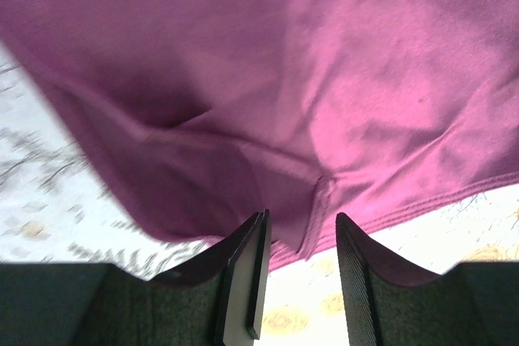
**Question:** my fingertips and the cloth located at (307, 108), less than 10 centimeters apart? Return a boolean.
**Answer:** true

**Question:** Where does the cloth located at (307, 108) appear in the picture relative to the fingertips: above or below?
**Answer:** above

